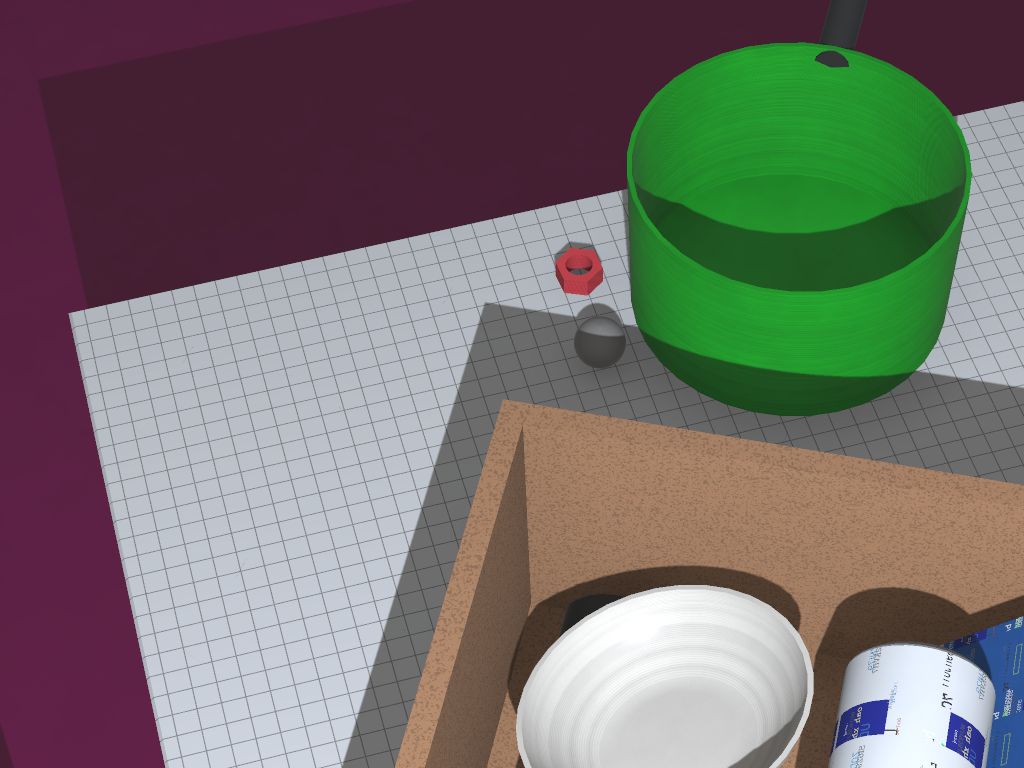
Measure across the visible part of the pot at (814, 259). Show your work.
True span ≈ 22.7 cm
Edges: (717, 55), (879, 396)
Span in pixels = sqrt((879 - 717)^2 + (396 - 55)^2) = 378 px
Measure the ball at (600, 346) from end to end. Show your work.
True span ≈ 3.0 cm
Edges: (600, 316), (600, 367)
Span in pixels = 367 - 316 = 51 px
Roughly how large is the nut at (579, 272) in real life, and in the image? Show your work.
True span ≈ 2.8 cm
Edges: (556, 272), (602, 272)
Span in pixels = 602 - 556 = 46 px
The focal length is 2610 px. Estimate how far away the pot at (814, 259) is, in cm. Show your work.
Distance = focal length * true span / span in pixels = 2610 * 22.7 / 378 = 156.7 cm
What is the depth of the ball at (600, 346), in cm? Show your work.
Distance = focal length * true span / span in pixels = 2610 * 3.0 / 51 = 153.5 cm
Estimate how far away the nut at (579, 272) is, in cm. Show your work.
Distance = focal length * true span / span in pixels = 2610 * 2.8 / 46 = 158.9 cm
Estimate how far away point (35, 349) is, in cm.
278.8
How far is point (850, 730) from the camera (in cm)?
124.3
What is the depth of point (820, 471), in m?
1.312
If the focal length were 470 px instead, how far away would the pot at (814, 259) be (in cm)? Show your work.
Distance = focal length * true span / span in pixels = 470 * 22.7 / 378 = 28.2 cm
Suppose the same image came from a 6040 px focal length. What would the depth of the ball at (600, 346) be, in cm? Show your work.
Distance = focal length * true span / span in pixels = 6040 * 3.0 / 51 = 355.3 cm
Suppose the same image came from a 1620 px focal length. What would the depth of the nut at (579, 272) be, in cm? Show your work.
Distance = focal length * true span / span in pixels = 1620 * 2.8 / 46 = 98.6 cm
